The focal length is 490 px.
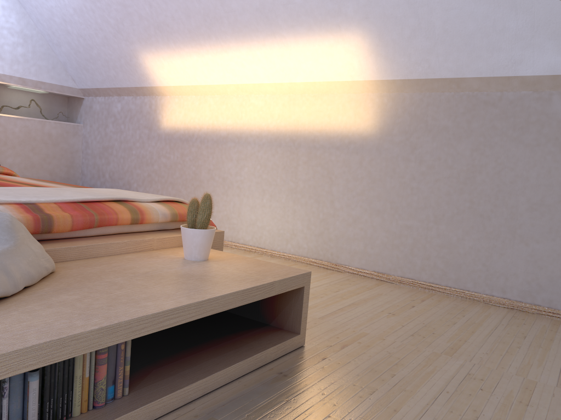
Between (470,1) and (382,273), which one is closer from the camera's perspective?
(470,1)

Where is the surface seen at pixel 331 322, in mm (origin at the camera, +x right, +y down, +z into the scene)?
(238, 528, 2280)

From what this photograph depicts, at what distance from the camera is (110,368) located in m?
1.27

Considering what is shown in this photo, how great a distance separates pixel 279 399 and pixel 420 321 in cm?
115

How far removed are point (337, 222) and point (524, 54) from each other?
60.3 inches

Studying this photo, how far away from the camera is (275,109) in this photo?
12.1ft

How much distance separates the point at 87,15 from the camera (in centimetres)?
407

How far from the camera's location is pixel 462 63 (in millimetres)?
2790

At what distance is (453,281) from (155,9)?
2.87 m

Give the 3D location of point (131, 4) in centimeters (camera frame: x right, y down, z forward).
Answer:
(-114, -158, 372)

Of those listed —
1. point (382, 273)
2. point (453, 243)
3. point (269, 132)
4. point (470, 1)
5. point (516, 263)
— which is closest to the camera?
point (470, 1)

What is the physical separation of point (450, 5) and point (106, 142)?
3.51m

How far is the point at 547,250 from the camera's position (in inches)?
106

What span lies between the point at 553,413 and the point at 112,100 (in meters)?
4.45

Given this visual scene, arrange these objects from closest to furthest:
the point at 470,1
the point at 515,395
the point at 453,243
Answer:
the point at 515,395
the point at 470,1
the point at 453,243

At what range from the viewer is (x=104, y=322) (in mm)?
1165

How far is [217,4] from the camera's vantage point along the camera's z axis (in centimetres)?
333

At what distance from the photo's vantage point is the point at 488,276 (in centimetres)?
287

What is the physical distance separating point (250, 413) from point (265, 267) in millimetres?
646

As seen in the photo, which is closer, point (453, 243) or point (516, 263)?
point (516, 263)

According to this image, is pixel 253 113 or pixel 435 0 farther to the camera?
pixel 253 113

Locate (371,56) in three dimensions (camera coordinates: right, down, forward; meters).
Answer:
(0.57, -0.97, 3.04)

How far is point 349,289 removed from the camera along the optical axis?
9.65 ft
